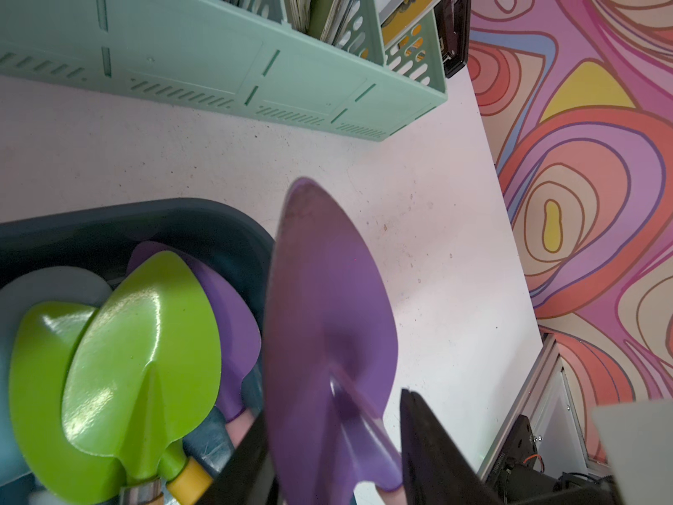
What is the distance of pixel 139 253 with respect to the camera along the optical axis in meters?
0.166

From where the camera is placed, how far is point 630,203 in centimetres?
42.2

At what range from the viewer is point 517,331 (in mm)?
474

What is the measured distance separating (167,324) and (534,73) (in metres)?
0.615

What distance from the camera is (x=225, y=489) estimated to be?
0.194 ft

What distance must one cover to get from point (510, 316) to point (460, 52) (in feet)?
1.289

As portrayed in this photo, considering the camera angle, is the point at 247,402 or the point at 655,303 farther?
the point at 655,303

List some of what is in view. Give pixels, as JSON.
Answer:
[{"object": "purple blade", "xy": [328, 306]}]

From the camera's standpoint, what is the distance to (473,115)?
1.534ft

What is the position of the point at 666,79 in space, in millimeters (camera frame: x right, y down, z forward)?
(439, -216, 360)

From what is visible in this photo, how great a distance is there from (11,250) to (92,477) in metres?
0.110

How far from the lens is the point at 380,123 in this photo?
0.277 m

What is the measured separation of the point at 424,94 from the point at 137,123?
217mm

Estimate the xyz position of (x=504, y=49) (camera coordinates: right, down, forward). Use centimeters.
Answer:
(29.7, -33.4, 48.3)

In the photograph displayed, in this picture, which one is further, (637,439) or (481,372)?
(481,372)

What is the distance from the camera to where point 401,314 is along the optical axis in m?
0.311

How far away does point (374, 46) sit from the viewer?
0.207 meters

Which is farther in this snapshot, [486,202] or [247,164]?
[486,202]
